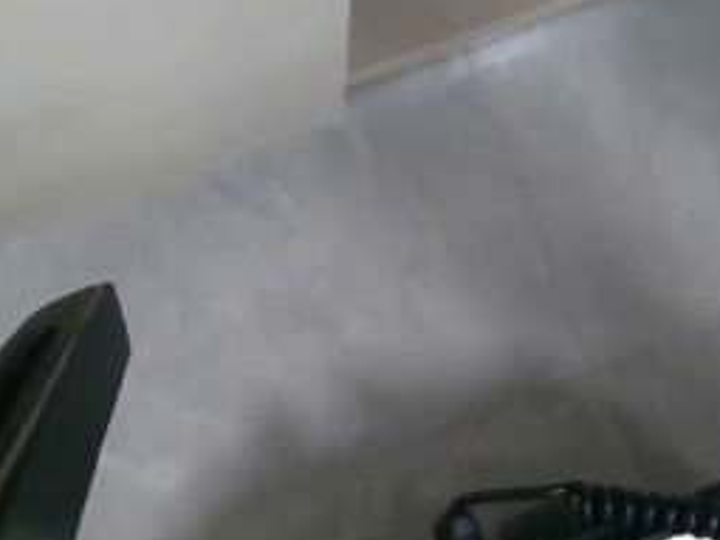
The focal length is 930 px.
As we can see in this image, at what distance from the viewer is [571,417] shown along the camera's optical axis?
702mm

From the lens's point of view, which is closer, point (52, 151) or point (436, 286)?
point (52, 151)

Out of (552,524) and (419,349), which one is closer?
(552,524)

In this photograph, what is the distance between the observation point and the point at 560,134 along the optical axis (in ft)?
2.42

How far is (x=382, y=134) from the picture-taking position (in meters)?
0.73

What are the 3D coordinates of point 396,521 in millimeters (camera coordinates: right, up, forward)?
(29, -192, 685)

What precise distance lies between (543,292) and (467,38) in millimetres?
211

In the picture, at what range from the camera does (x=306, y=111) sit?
58.7 cm

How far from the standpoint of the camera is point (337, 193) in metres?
0.72

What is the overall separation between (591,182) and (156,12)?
0.44 meters

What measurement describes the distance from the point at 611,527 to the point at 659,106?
0.40 metres

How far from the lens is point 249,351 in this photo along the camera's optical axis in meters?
0.70

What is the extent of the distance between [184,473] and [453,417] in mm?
208

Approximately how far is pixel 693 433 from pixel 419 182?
11.50 inches

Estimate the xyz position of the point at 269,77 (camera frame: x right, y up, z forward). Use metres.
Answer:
(-0.048, 0.102, 0.508)

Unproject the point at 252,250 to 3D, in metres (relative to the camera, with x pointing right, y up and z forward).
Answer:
(-0.081, 0.014, 0.713)

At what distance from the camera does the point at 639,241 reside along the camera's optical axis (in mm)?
725

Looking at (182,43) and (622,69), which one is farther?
(622,69)

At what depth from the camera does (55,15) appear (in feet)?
1.17

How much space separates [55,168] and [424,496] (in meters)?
0.36

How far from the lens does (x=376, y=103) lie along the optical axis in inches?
28.94
